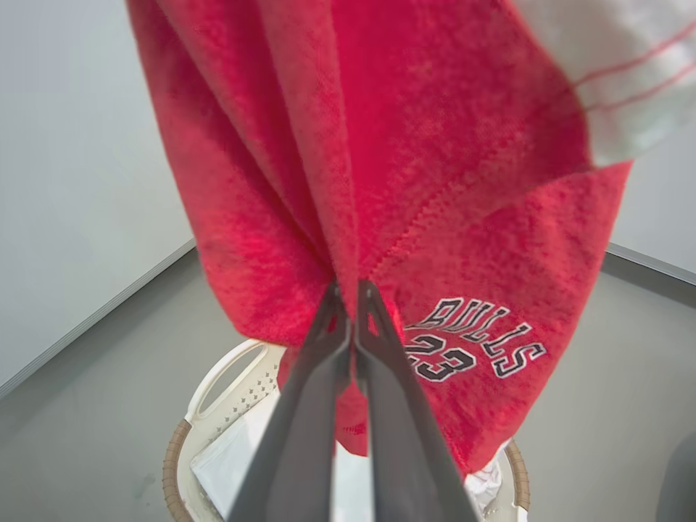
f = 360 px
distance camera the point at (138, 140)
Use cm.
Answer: 47.3
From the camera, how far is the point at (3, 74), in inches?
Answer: 13.0
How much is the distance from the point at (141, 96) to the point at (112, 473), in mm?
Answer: 494
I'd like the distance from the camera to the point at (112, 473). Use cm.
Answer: 44.3
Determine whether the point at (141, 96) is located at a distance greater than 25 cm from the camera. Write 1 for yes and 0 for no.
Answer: 1
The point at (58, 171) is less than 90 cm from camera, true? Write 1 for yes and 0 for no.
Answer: 1
